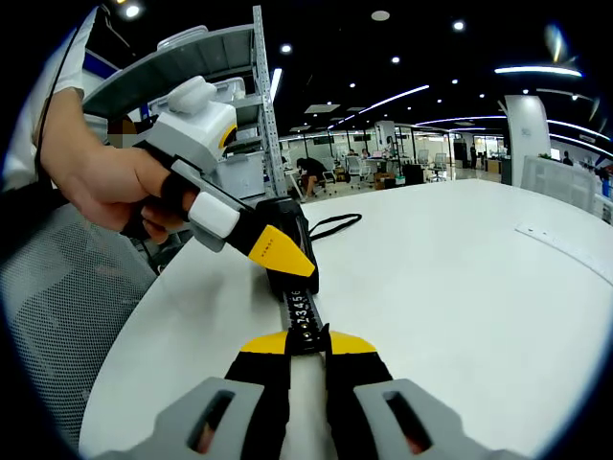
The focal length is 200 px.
Query: What is the distance between the camera and the spot at pixel [479, 212] in mm? Roughly is fine.
Result: 302 millimeters.
Query: What is the distance between the camera and the spot at pixel [344, 306] in mm? Roughly is fine.
Result: 158 millimeters.
Query: What is the distance between the camera and the spot at pixel [308, 149] in mm? Roughly is fine.
Result: 5423 millimeters.
